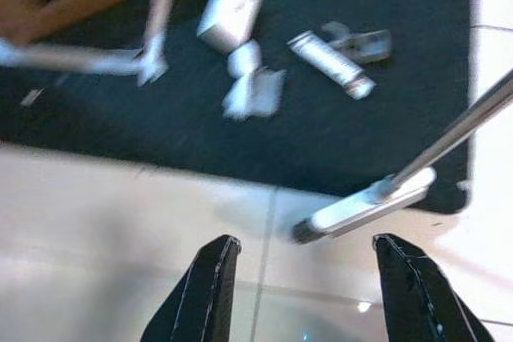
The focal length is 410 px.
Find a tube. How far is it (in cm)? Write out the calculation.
Pixel: (332, 63)
Opposite edges: (297, 37), (369, 92)
Span in pixels = √((369 - 297)² + (92 - 37)²) = 91 px
True span ≈ 18.1 cm
Depth = focal length × true span / span in pixels = 410 × 18.1 / 91 = 81.5 cm
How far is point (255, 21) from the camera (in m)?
0.813
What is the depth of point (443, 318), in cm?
7.5
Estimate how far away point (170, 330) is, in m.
0.074
